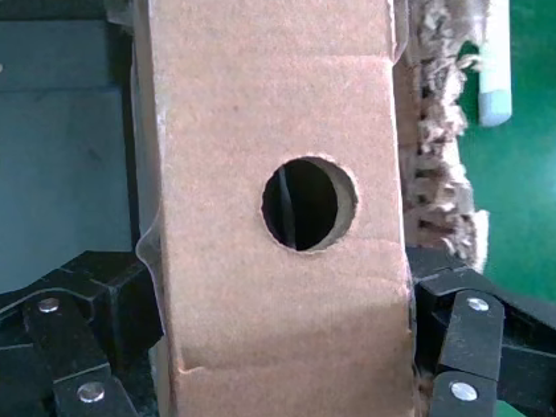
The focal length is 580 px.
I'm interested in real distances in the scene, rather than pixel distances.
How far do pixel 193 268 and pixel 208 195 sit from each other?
0.015 metres

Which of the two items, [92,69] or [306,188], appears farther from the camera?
[92,69]

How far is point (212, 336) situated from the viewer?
0.385ft

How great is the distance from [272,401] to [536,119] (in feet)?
1.382

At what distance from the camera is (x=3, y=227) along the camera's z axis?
0.348 metres

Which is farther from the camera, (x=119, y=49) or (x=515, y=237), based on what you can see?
(x=515, y=237)

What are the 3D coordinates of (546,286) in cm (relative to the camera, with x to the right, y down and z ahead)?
(22.2, 6.5, 49.7)

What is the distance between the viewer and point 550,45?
1.531 feet

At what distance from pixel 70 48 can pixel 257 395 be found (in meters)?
0.284

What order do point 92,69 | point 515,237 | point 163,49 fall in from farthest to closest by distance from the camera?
point 515,237, point 92,69, point 163,49

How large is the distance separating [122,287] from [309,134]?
5.1 centimetres

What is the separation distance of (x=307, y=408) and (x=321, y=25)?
0.081 meters

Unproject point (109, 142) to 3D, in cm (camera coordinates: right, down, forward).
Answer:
(-10.8, -4.2, 36.1)

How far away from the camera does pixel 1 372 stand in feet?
0.327

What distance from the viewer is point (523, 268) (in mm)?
487

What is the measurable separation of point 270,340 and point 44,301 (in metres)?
0.046

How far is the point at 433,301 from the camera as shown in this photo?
0.404 feet

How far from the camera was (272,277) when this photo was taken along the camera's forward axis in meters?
0.120

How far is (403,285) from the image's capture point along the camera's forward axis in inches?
5.03

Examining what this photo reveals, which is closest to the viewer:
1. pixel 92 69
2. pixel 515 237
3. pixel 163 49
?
pixel 163 49

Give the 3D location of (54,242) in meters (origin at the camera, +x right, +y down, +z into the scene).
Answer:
(-0.143, 0.022, 0.360)

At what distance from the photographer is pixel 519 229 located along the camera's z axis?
1.577 ft

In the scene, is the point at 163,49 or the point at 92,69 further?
the point at 92,69
